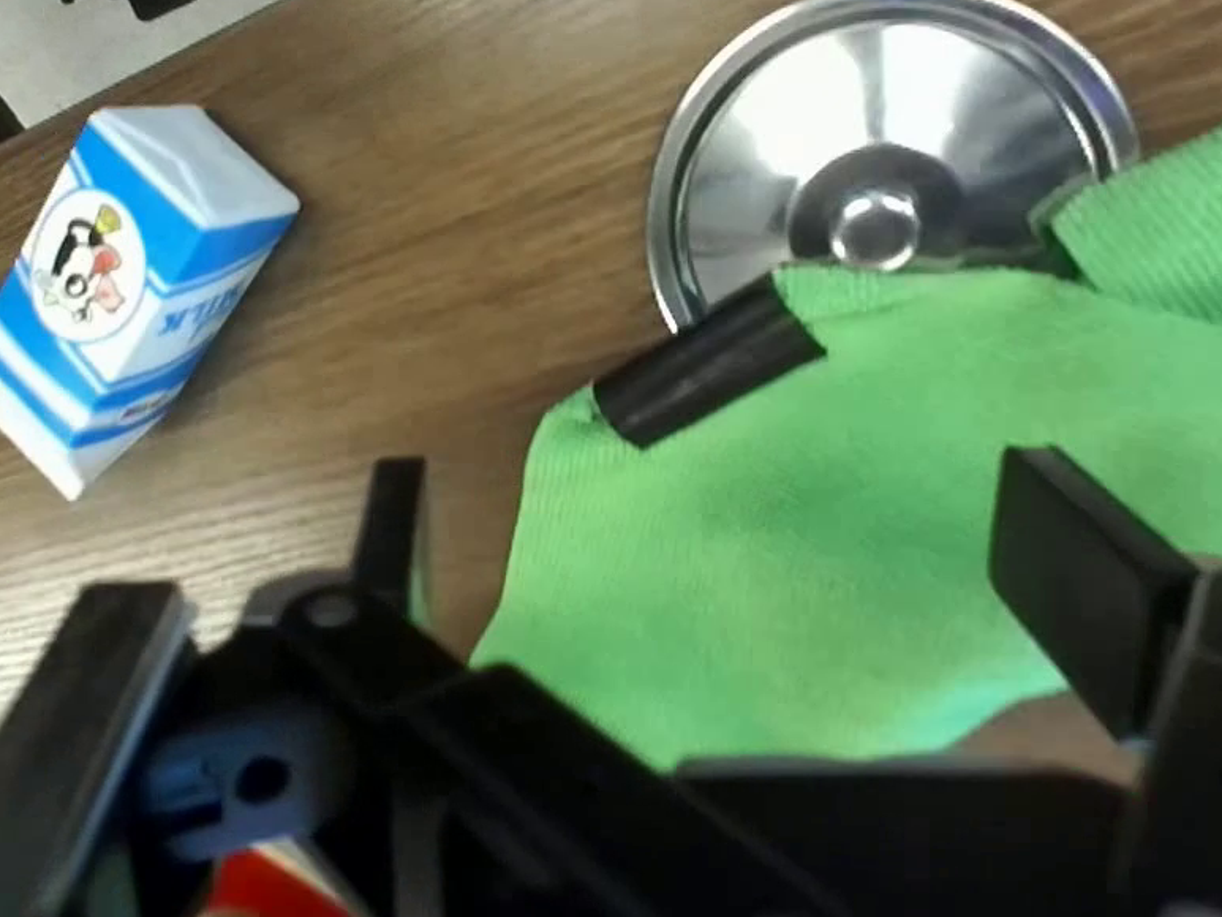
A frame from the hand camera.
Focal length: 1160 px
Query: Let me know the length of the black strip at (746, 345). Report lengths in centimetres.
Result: Approx. 5 cm
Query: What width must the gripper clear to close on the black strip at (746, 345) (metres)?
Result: Approx. 0.02 m
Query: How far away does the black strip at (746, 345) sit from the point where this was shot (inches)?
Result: Approx. 10 in
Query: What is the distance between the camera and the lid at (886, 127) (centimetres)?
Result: Approx. 24 cm
